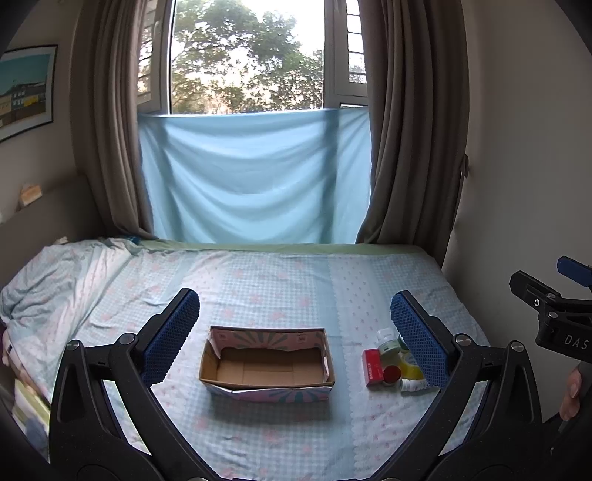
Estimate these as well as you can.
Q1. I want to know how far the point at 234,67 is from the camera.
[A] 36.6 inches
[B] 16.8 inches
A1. [A] 36.6 inches

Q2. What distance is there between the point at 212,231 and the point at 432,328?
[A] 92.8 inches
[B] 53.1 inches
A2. [B] 53.1 inches

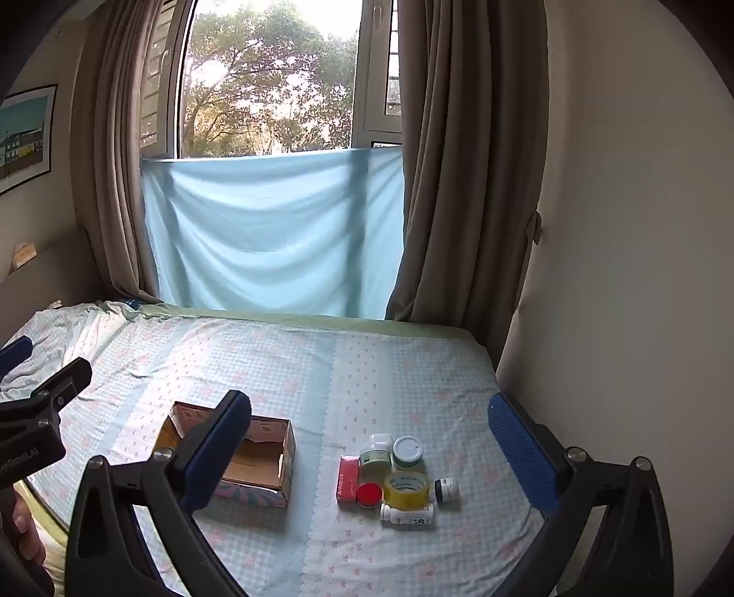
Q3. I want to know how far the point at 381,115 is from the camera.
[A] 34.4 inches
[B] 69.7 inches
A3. [A] 34.4 inches

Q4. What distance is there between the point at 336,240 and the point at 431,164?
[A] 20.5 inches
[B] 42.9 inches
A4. [A] 20.5 inches

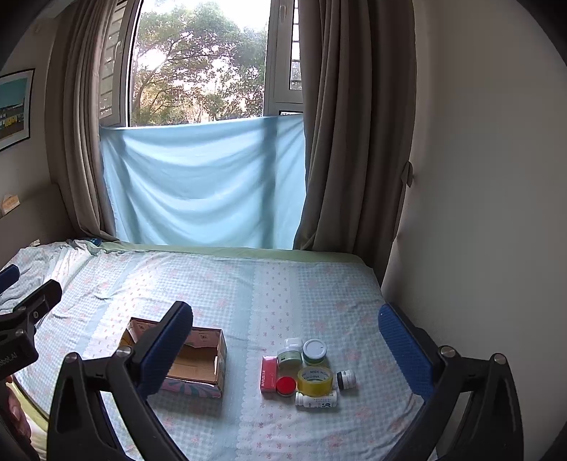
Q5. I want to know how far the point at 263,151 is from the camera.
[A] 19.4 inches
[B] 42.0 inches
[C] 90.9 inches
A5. [B] 42.0 inches

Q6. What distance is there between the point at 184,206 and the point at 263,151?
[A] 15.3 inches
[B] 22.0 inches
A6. [B] 22.0 inches

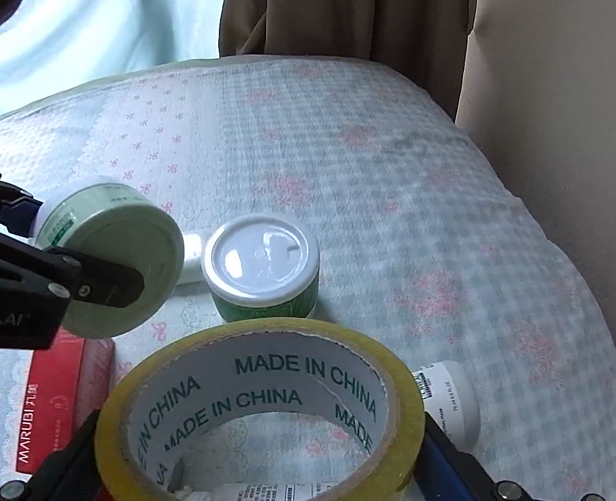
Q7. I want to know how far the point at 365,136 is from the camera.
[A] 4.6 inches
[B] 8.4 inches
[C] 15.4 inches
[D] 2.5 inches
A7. [C] 15.4 inches

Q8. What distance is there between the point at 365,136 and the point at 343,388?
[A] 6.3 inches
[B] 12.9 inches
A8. [B] 12.9 inches

